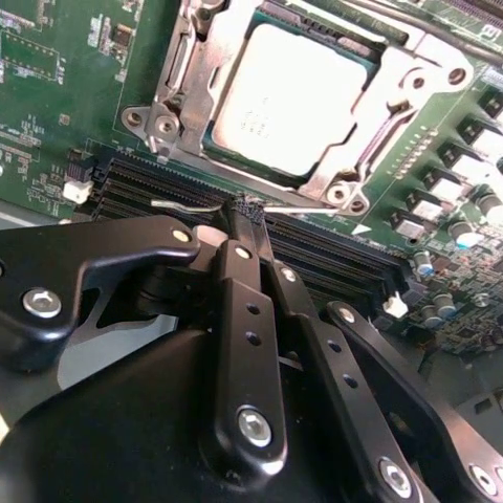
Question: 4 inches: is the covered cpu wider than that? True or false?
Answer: false

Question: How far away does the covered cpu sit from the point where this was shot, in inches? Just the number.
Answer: 5.3

